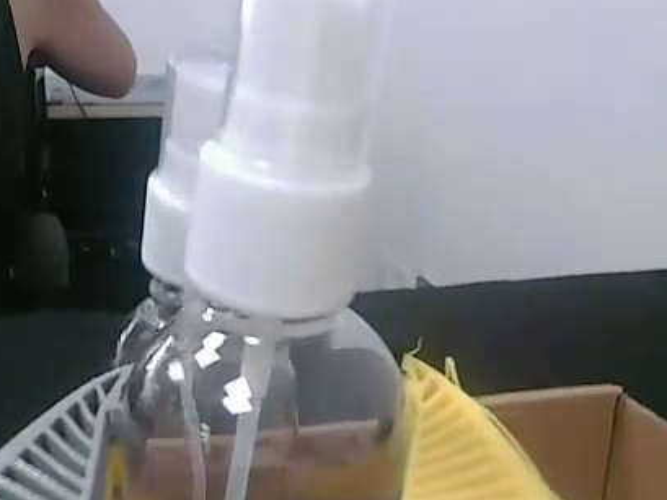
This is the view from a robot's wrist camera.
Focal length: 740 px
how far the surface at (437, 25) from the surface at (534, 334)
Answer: 111.3 cm
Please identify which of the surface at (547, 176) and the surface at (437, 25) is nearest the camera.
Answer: the surface at (547, 176)
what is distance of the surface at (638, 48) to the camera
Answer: 94.3 cm
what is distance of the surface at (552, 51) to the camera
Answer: 109.6 cm
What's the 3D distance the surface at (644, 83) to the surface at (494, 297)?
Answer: 61.6 cm
